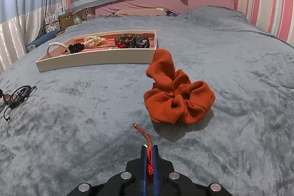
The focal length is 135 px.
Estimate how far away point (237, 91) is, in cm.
19.0
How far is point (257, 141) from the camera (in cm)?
13.2
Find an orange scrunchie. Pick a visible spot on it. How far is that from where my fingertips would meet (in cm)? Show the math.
Where the fingertips would meet: at (148, 153), depth ~ 12.9 cm
Orange scrunchie: at (177, 100), depth ~ 13.3 cm
Ahead = object depth - fingertip depth = 13.3 - 12.9 = 0.4 cm
Right of the fingertips ~ 2.9 cm
Down from the fingertips ~ -5.3 cm
Straight-line distance = sqrt(ahead**2 + right**2 + down**2) = sqrt(0.4**2 + 2.9**2 + (-5.3)**2) = 6.1 cm
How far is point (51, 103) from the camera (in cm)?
17.8
